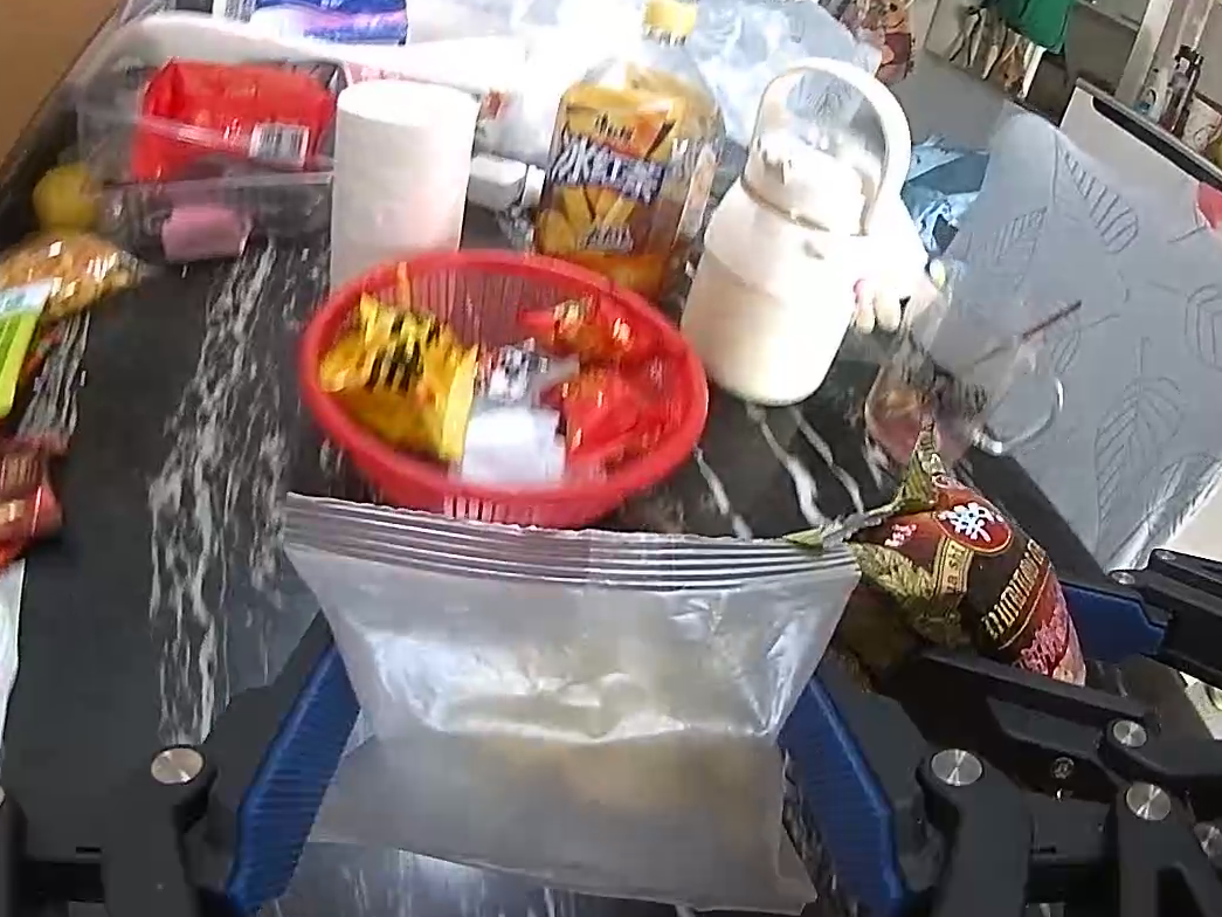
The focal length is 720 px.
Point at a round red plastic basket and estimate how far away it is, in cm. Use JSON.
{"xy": [475, 290], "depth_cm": 37.7}
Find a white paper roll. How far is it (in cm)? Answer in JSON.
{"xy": [402, 138], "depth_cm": 33.0}
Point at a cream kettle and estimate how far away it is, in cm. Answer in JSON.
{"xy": [812, 238], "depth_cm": 34.0}
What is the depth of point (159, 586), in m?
0.25
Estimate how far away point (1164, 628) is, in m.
0.12
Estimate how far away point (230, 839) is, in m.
0.06
